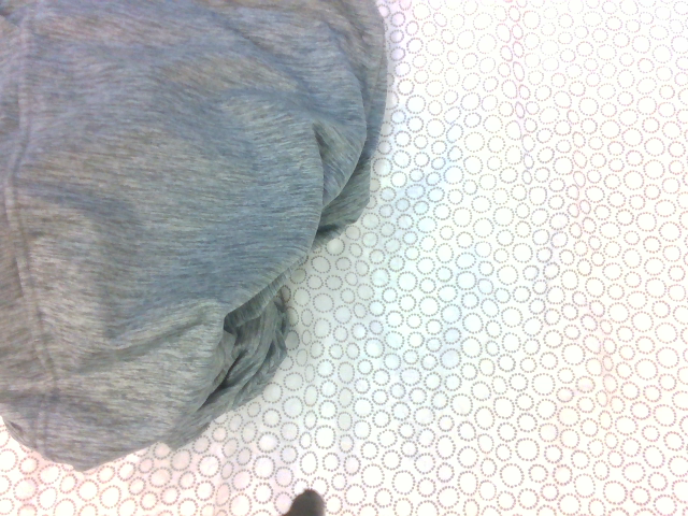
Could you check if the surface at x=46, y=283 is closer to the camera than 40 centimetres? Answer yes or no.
yes

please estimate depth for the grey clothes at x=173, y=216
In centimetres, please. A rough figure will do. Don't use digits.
twenty-eight centimetres

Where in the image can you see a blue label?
not visible

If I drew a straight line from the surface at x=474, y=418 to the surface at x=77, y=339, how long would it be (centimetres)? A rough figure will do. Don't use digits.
nineteen centimetres

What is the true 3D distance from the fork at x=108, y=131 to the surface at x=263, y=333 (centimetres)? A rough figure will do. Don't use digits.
not in this picture

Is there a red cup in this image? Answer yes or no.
no

